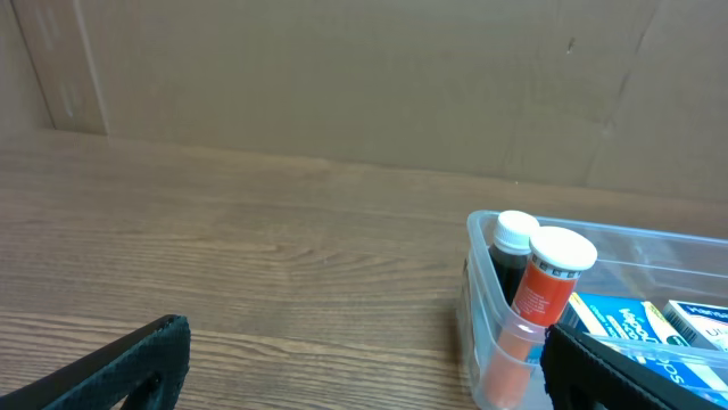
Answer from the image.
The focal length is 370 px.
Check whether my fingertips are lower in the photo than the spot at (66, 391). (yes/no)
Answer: No.
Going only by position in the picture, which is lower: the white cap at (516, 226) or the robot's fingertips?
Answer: In the picture, the robot's fingertips appear lower than the white cap at (516, 226).
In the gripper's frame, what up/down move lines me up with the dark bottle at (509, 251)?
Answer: Move the gripper 7.3 centimetres down.
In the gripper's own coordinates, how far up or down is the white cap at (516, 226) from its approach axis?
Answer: Shift 5.6 centimetres down.
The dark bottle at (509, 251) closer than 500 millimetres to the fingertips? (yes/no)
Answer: Yes
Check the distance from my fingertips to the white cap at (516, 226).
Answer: Estimated at 20.0 centimetres.
